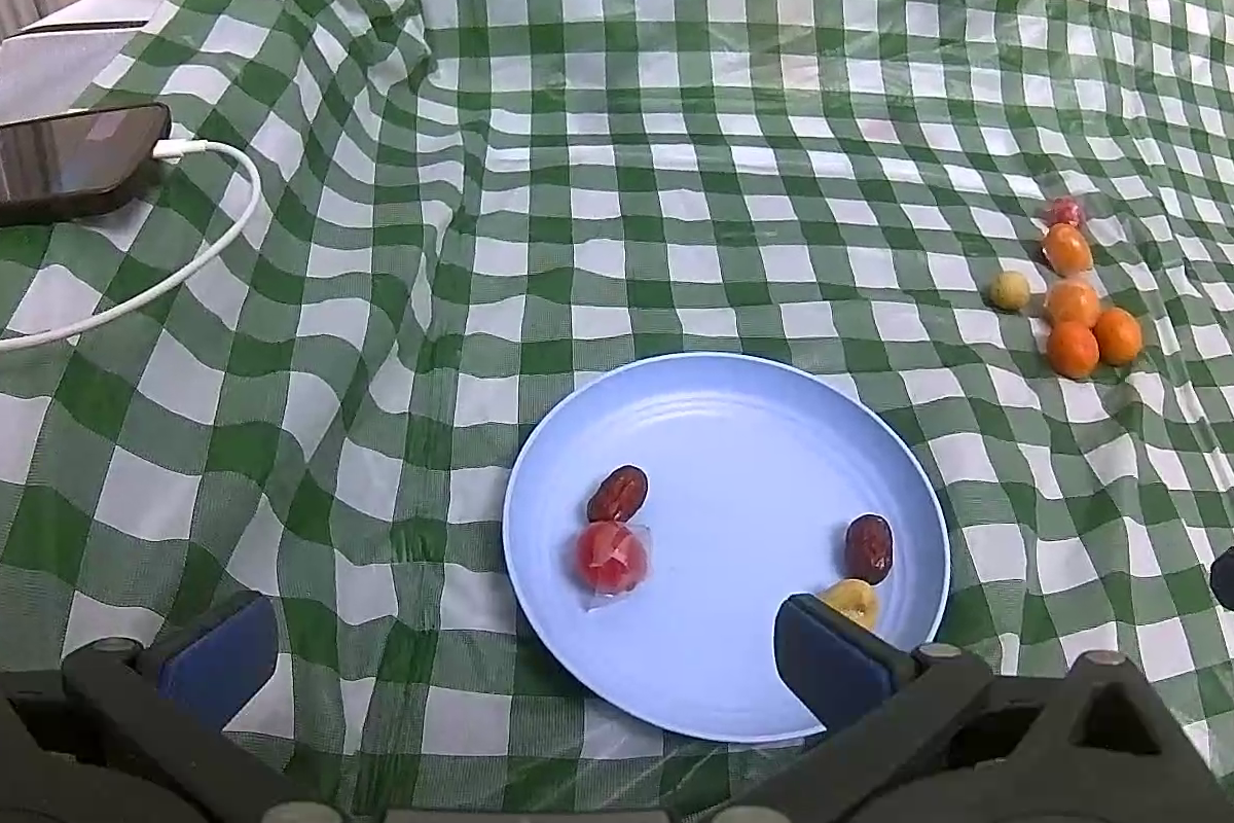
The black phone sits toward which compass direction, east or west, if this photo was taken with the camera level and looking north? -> West.
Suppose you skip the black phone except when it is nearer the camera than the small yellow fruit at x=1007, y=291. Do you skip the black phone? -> No.
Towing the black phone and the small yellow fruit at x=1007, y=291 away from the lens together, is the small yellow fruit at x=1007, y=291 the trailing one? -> No.
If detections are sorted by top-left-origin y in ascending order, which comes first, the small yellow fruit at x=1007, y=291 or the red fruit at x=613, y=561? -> The small yellow fruit.
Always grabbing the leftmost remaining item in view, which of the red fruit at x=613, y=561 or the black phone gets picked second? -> The red fruit.
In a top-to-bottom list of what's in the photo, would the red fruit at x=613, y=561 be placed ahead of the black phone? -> No.
